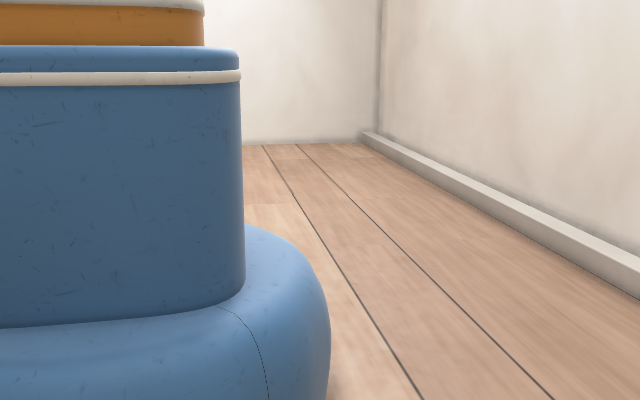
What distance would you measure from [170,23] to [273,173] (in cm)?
168.5

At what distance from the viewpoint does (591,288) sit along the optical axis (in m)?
1.166

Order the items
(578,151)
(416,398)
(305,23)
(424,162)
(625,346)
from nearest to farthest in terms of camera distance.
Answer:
(416,398)
(625,346)
(578,151)
(424,162)
(305,23)

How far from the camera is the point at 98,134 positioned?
53.4 cm

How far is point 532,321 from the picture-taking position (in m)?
1.020

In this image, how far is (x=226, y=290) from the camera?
2.057 feet

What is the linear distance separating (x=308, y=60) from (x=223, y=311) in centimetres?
244.1

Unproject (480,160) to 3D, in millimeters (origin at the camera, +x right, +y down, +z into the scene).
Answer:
(552, -136, 1931)

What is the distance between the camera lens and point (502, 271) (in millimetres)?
1254

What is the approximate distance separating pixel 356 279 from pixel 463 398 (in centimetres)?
44.5

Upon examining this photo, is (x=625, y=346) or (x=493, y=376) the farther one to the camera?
(x=625, y=346)

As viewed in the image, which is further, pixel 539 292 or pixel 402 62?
pixel 402 62

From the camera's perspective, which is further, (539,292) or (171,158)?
(539,292)

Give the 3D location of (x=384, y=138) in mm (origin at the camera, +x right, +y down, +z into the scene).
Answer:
(321, -306, 2794)

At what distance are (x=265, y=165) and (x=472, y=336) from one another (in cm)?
157.6

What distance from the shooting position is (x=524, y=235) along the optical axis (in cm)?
150.5

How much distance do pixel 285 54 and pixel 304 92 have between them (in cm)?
21.5

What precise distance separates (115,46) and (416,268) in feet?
2.945

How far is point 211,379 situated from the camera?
1.772ft

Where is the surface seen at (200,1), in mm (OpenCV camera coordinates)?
(-129, -215, 607)

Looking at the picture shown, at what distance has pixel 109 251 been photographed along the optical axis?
564 millimetres

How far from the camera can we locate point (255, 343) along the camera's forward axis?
1.918 ft

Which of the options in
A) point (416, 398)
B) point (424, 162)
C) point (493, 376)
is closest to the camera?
point (416, 398)
